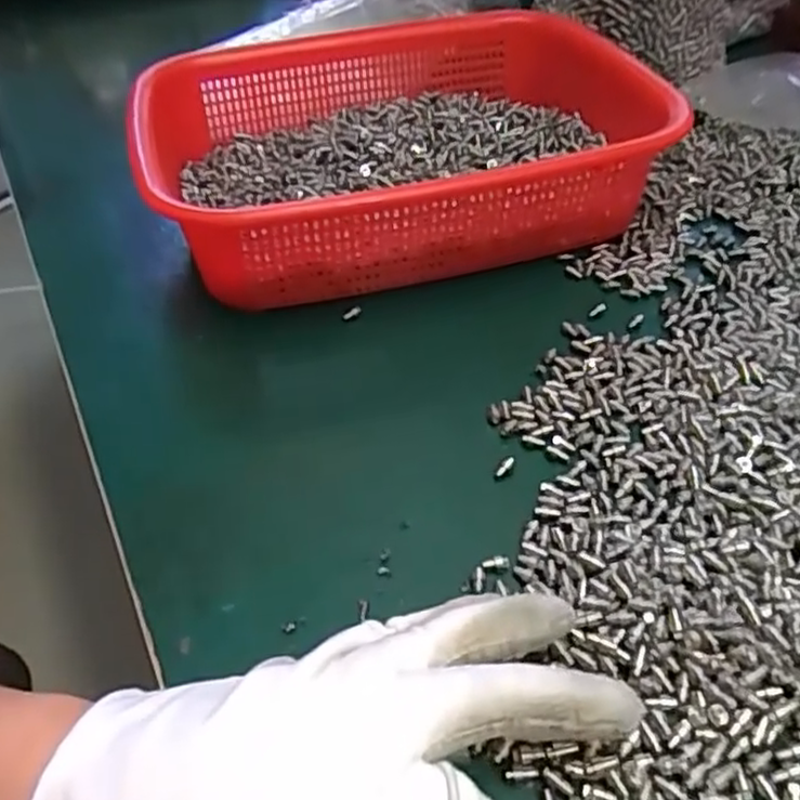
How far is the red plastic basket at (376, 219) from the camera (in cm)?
45.5
